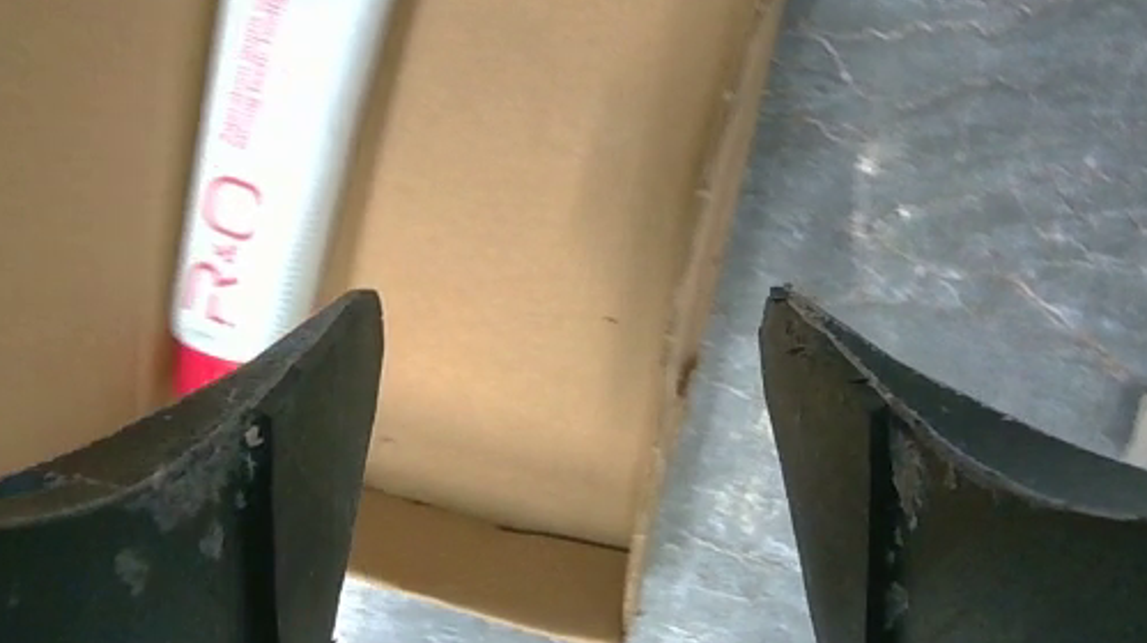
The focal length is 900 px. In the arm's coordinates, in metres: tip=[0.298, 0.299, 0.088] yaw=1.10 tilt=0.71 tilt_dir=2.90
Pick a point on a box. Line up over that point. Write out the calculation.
Box: at (536, 210)
Spot straight below the gripper: (626, 222)
Error right in the picture ≈ -0.022 m
Error up in the picture ≈ 0.002 m
Picture right, in the arm's axes = (cos(yaw), sin(yaw)) = (cos(1.10), sin(1.10)) = (0.454, 0.891)
Picture up, in the arm's axes = (-sin(yaw), cos(yaw)) = (-0.891, 0.454)
Move = error right × picture right + error up × picture up = -0.022 × (0.454, 0.891) + 0.002 × (-0.891, 0.454) = (-0.012, -0.019) m
Target = tip + move = (0.298, 0.299) + (-0.012, -0.019) = (0.286, 0.280) m
Length of the move = √((-0.012)² + (-0.019)²) = 0.022 m
Already lined up (within 0.02 m)? 0.022 ≥ 0.02, so no
